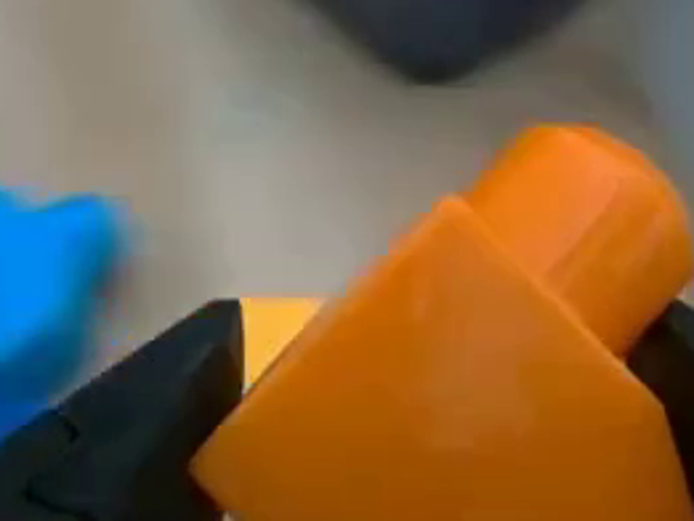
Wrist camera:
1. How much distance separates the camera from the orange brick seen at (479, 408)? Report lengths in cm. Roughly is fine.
8 cm
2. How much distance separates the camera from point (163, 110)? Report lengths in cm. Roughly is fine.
33 cm
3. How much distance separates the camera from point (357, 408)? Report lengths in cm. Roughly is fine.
8 cm
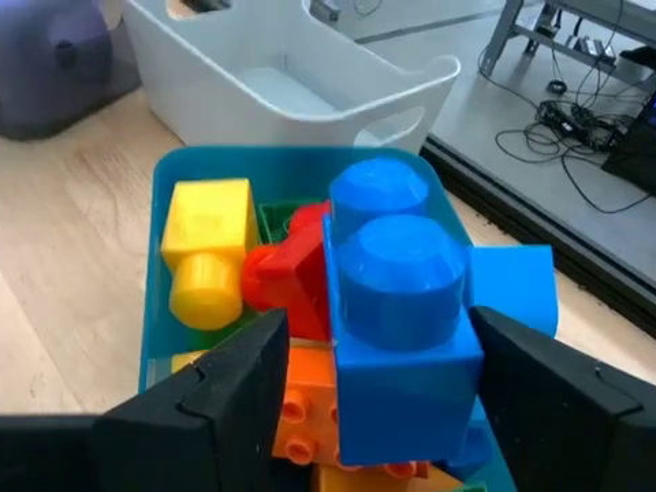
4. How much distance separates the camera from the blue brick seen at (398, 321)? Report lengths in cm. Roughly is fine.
9 cm
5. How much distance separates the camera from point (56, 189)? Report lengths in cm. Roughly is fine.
26 cm
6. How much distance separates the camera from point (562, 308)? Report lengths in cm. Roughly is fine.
25 cm
